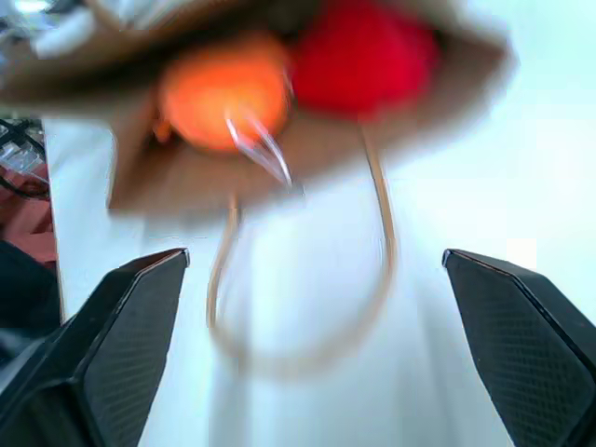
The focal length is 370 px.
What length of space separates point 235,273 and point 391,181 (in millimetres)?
90

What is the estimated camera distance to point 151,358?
75 mm

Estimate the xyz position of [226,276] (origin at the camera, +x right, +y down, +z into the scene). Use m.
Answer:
(-0.033, 0.027, 0.183)

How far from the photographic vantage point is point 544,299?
6.6 cm

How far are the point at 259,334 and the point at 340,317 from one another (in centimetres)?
3.7

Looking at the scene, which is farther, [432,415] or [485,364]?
[432,415]

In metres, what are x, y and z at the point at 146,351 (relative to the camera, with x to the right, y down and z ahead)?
(-0.029, 0.026, 0.073)

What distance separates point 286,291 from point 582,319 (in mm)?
118

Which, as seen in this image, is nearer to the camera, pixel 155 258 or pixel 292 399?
pixel 155 258

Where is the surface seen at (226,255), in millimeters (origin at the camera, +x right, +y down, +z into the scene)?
(-34, 17, 191)

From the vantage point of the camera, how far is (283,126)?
21.3 cm

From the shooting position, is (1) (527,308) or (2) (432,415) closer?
(1) (527,308)

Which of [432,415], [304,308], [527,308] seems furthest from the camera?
[304,308]

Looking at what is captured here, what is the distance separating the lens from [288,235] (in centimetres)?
18.4

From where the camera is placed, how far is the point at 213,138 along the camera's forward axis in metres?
0.192

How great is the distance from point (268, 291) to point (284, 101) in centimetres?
10.0

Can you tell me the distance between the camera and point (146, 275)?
7.6 cm

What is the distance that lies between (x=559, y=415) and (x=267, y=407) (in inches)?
4.09

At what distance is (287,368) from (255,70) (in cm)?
14.6

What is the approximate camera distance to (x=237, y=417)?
143 mm

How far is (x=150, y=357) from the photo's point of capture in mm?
75

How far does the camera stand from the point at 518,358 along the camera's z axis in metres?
0.070

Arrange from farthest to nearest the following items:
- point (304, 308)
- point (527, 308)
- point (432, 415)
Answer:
point (304, 308)
point (432, 415)
point (527, 308)
